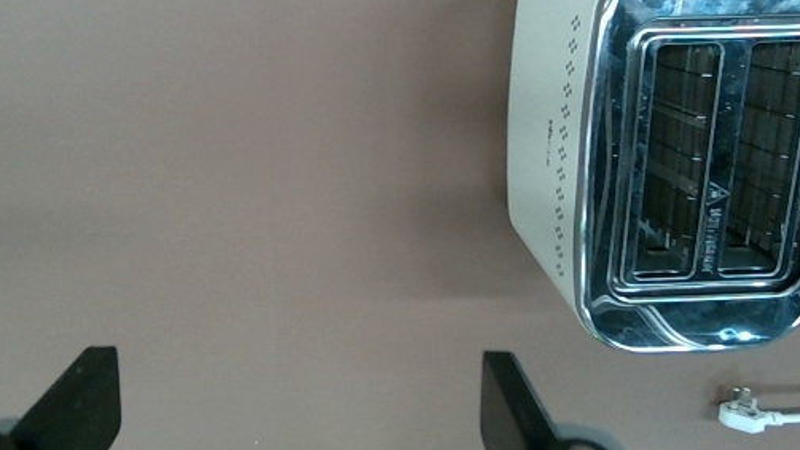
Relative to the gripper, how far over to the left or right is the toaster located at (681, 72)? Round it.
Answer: Right: 0.21 meters
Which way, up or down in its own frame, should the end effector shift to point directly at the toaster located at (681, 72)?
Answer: Up
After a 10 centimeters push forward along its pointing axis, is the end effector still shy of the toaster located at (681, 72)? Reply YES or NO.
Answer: YES
